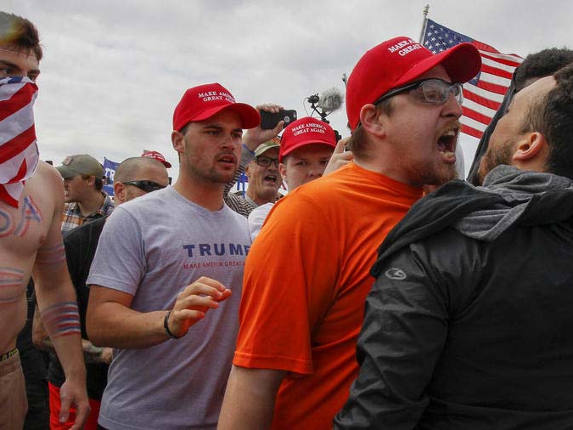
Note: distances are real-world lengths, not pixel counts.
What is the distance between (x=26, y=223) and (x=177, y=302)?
912 millimetres

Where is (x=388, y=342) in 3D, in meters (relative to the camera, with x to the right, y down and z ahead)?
(0.23, 0.29, 1.17)

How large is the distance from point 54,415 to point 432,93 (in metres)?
2.94

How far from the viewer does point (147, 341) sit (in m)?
2.29

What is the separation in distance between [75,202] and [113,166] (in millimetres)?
10966

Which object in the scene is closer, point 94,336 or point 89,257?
point 94,336

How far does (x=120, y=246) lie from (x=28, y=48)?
1.00m

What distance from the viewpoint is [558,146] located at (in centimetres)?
132

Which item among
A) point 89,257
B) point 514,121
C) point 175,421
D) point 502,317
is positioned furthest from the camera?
point 89,257

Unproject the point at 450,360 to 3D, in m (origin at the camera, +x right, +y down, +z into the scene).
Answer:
(0.38, 0.34, 1.21)

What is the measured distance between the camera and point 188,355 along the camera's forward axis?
8.11 ft

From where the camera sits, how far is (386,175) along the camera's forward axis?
1.75 meters

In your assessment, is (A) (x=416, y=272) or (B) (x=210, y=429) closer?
(A) (x=416, y=272)

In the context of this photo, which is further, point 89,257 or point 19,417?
point 89,257

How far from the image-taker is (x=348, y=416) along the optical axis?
1.20 m

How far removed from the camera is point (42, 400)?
409 cm

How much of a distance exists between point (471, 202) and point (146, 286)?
5.82ft

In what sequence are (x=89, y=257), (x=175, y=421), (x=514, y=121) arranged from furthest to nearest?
(x=89, y=257), (x=175, y=421), (x=514, y=121)

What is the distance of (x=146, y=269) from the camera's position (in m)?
2.55

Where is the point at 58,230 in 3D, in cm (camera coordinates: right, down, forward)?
(-115, 8, 268)

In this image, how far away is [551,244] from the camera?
1218mm

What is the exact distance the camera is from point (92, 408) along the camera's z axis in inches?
132

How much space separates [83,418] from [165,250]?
0.87m
